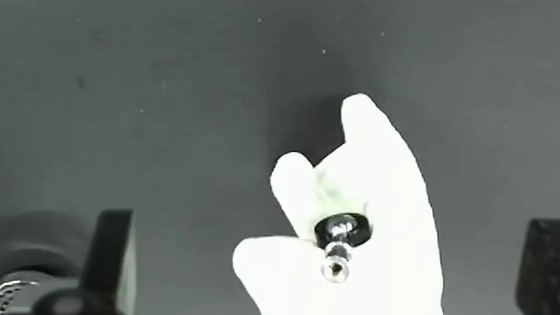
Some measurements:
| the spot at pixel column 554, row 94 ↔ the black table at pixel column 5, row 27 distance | 43.7cm |
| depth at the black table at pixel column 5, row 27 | 53.4cm |
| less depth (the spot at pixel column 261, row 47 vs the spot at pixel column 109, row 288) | The spot at pixel column 109, row 288 |
